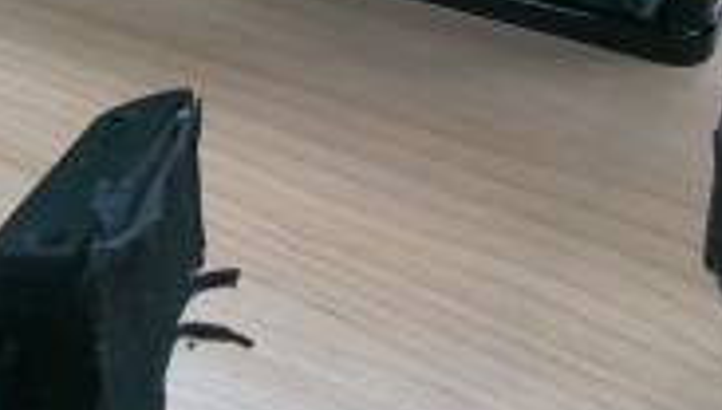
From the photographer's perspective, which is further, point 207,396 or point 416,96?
point 416,96

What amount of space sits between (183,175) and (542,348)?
16.0 cm

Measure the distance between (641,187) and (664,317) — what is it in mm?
47

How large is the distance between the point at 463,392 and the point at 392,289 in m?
0.037

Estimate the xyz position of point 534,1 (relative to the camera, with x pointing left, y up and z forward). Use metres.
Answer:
(-0.065, 0.076, 0.311)

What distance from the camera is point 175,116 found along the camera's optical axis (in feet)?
0.313

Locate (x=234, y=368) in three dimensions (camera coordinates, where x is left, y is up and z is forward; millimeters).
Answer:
(34, -44, 239)

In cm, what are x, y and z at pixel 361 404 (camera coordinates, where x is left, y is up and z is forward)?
(0.0, -5.1, 22.8)

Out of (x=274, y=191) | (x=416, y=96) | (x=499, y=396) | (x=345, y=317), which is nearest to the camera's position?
(x=499, y=396)

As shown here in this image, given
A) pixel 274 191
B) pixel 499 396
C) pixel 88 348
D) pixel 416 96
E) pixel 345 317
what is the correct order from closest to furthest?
pixel 88 348
pixel 499 396
pixel 345 317
pixel 274 191
pixel 416 96

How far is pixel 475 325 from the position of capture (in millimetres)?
239

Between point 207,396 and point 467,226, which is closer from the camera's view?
point 207,396

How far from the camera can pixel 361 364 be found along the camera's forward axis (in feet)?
0.773

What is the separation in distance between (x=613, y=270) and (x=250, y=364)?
0.105m

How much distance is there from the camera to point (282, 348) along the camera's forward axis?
24.1 cm

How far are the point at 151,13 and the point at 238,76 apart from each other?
6.1cm

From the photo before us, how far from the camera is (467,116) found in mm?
291

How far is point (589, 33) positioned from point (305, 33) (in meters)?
0.108

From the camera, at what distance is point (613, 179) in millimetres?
266

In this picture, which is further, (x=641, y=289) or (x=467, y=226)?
(x=467, y=226)

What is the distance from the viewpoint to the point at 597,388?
0.223 meters

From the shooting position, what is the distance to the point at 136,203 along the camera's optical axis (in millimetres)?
81

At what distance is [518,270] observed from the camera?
24.9 centimetres
